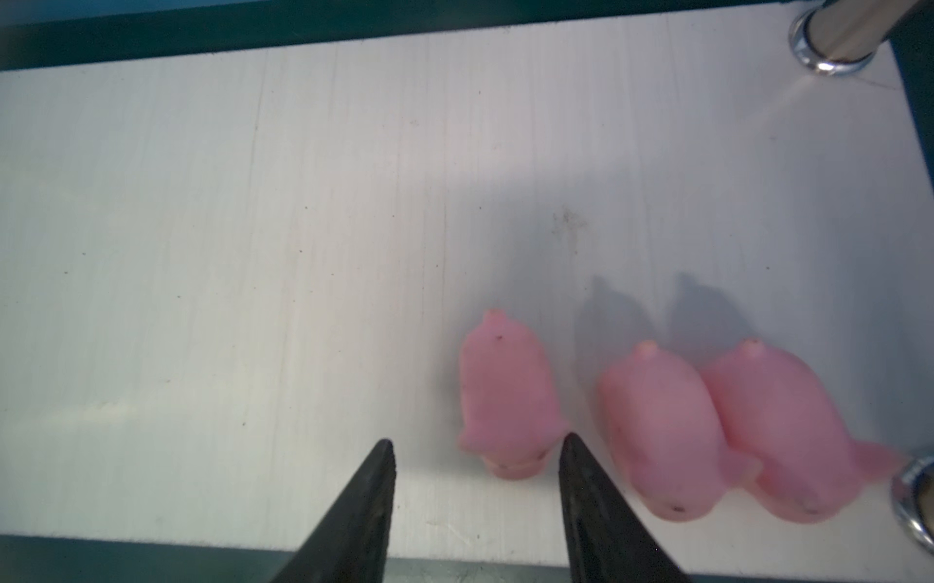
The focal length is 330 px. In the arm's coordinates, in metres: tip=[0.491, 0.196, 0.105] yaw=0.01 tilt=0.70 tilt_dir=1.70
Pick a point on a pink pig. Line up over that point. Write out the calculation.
Pink pig: pixel (513, 421)
Going straight down, the gripper lands at: (465, 457)
Offset right in the picture ≈ 0.014 m
Offset up in the picture ≈ 0.010 m
Picture right, in the arm's axes = (cos(yaw), sin(yaw)) = (cos(0.01), sin(0.01)) = (1.000, 0.010)
Picture up, in the arm's axes = (-sin(yaw), cos(yaw)) = (-0.010, 1.000)
Move = offset right · picture right + offset up · picture up = 0.014 · (1.000, 0.010) + 0.010 · (-0.010, 1.000) = (0.014, 0.010) m
New position = tip + move = (0.491, 0.196) + (0.014, 0.010) = (0.505, 0.206) m
Length of the move = √(0.014² + 0.010²) = 0.017 m
Lined up to begin with (within 0.02 m)? 0.017 < 0.02, so yes
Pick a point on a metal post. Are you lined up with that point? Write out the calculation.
Metal post: pixel (838, 33)
Going straight down, the gripper lands at: (465, 457)
Offset right in the picture ≈ 0.138 m
Offset up in the picture ≈ 0.135 m
Picture right, in the arm's axes = (cos(yaw), sin(yaw)) = (cos(0.01), sin(0.01)) = (1.000, 0.010)
Picture up, in the arm's axes = (-sin(yaw), cos(yaw)) = (-0.010, 1.000)
Move = offset right · picture right + offset up · picture up = 0.138 · (1.000, 0.010) + 0.135 · (-0.010, 1.000) = (0.137, 0.136) m
New position = tip + move = (0.491, 0.196) + (0.137, 0.136) = (0.628, 0.332) m
Length of the move = √(0.137² + 0.136²) = 0.193 m
Lined up (within 0.02 m)? 0.193 ≥ 0.02, so no
